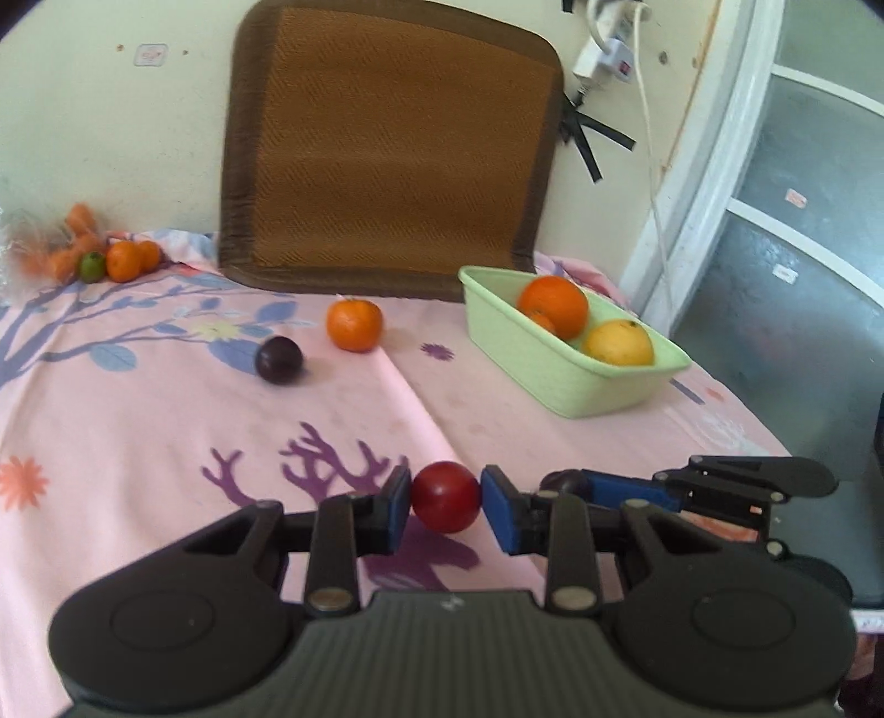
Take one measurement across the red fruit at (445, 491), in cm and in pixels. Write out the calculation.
Real size ~ 2.7 cm
Opposite edges: (445, 460), (445, 534)
Size in the image = 534 - 460 = 74 px
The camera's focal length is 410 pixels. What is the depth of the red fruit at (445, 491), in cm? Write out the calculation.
Depth = focal length * real size / size in the image = 410 * 2.7 / 74 = 15.0 cm
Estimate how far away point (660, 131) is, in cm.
52.5
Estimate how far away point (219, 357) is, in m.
0.225
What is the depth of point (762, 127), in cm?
42.1
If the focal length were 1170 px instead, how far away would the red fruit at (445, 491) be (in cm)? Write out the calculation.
Depth = focal length * real size / size in the image = 1170 * 2.7 / 74 = 42.7 cm
